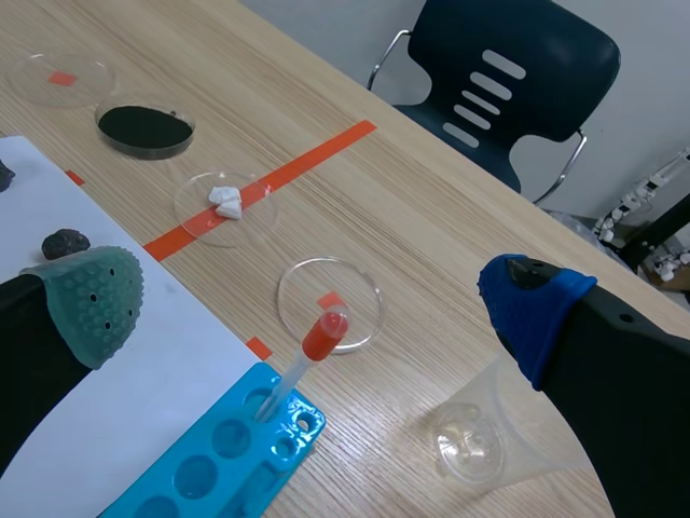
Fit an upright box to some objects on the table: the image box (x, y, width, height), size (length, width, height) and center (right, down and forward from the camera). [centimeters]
clear petri dish: [433, 403, 72, 83]; [5.5, 2.1, 5.8]; [8.4, 12.5, 28.6] cm

